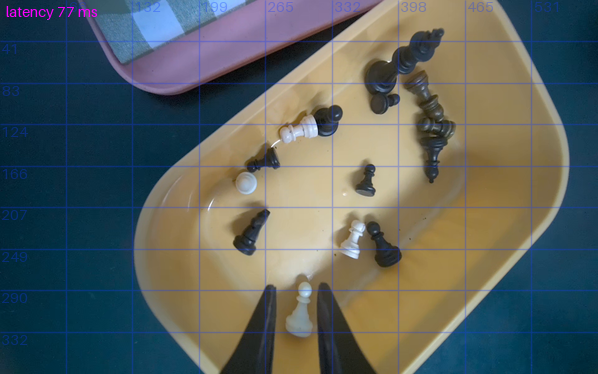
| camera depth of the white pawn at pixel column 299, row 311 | 16.0 cm. |
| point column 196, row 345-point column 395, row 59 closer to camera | Point column 196, row 345. |
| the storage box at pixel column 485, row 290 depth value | 12.4 cm. |
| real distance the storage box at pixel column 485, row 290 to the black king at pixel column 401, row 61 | 14.4 cm. |
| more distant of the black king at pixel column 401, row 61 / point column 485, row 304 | Point column 485, row 304. |
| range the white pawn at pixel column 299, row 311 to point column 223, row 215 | 9.0 cm. |
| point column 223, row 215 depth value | 15.8 cm. |
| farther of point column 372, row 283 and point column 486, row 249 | Point column 372, row 283. |
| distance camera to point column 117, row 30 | 13.2 cm. |
